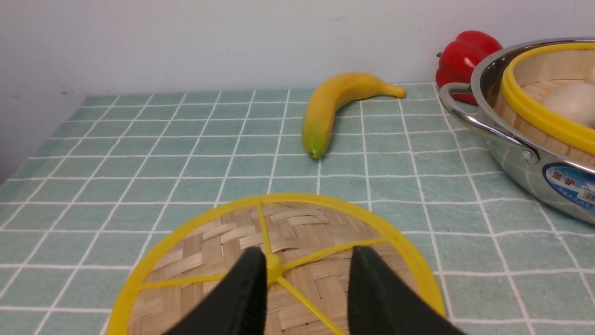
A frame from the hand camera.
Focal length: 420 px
Between the spot at <459, 177> and the spot at <498, 228>, the one lying at greater depth is the spot at <459, 177>.
Between the spot at <571, 221> and the spot at <431, 294>, the one lying at greater depth is the spot at <571, 221>.
The image puts the spot at <102, 242> at a depth of 35.1 cm.
Measured from the camera, the spot at <423, 211> is 35.5 cm away.
In camera coordinates, the spot at <378, 184> has a depth of 38.7 cm.
